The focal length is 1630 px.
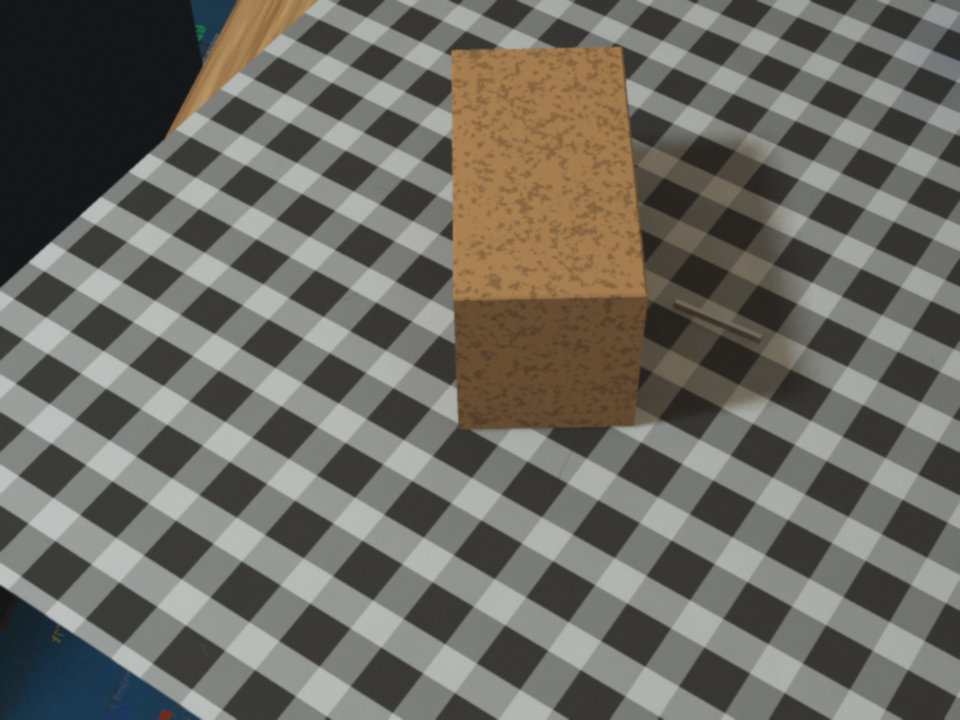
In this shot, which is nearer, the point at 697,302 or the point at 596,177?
the point at 596,177

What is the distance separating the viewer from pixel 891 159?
0.67 meters

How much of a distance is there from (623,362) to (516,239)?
0.187 feet

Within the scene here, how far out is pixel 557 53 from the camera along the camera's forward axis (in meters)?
0.60

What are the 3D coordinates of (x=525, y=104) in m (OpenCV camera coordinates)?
(0.016, -0.092, 0.586)

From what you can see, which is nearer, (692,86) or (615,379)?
(615,379)

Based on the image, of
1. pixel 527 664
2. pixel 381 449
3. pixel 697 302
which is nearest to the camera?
pixel 527 664

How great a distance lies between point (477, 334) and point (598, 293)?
44mm

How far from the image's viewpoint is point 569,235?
54.8cm

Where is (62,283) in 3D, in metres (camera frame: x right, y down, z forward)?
(-0.163, -0.030, 0.636)

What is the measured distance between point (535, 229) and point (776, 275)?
0.423 ft

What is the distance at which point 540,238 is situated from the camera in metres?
0.55

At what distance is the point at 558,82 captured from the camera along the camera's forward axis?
59.3 cm

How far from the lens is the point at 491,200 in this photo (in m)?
0.56

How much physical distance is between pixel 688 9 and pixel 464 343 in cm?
25.4

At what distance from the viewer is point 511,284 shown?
1.755 feet

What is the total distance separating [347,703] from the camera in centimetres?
52.6

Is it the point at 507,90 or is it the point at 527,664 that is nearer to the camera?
the point at 527,664

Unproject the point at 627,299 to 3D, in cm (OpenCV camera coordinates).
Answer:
(4.8, -2.0, 53.3)

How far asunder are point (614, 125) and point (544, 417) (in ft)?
0.35

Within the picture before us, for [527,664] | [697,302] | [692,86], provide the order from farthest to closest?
[692,86]
[697,302]
[527,664]

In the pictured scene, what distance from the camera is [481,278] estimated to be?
1.761 ft

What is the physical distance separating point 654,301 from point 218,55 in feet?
0.76
